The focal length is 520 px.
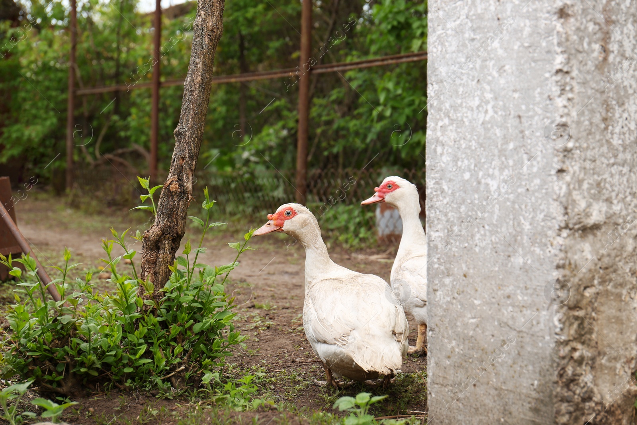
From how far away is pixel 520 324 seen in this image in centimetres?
178

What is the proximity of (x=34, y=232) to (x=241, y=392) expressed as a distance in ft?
21.4

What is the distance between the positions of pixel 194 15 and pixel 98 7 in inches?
142

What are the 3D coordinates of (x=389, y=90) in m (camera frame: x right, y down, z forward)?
(0.92, -1.58, 6.73)

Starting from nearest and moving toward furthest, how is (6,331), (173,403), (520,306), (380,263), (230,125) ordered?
1. (520,306)
2. (173,403)
3. (6,331)
4. (380,263)
5. (230,125)

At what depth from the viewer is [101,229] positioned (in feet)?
26.2

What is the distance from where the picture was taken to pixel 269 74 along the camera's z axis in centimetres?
704

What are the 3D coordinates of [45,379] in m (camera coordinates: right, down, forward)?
(-1.15, 0.70, 2.19)

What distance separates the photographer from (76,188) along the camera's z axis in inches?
402

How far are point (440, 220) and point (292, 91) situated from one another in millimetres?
7956

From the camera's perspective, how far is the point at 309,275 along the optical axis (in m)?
2.94

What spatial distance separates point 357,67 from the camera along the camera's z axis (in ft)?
20.5

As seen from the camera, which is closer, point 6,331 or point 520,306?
point 520,306

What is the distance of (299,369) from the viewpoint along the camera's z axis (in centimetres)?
293

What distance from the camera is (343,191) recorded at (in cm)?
697

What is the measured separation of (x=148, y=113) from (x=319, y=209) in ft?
18.2

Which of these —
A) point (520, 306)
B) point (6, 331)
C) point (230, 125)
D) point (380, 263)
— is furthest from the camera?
point (230, 125)

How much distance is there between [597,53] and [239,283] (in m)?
3.75

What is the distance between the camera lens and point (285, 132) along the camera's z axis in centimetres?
860

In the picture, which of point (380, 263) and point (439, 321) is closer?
point (439, 321)

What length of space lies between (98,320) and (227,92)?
8.89 meters

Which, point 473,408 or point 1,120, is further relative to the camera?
point 1,120

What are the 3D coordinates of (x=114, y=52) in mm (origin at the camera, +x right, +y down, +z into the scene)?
(-4649, -3647, 11852)
